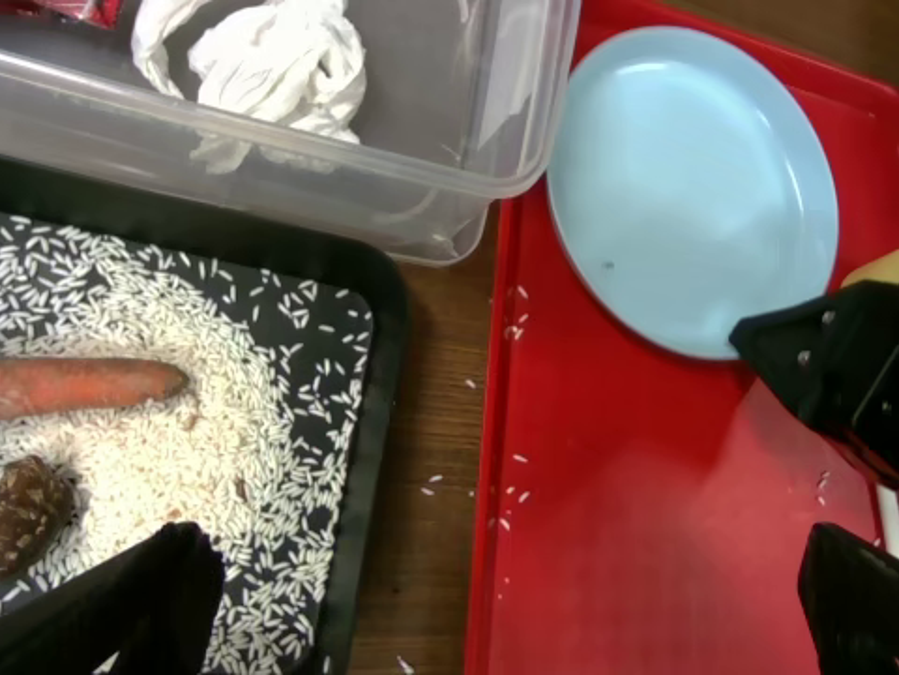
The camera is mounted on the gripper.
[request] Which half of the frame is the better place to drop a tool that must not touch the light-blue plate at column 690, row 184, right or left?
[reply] left
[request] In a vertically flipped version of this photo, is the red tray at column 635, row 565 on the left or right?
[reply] right
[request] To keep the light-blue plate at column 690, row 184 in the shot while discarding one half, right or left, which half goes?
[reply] left
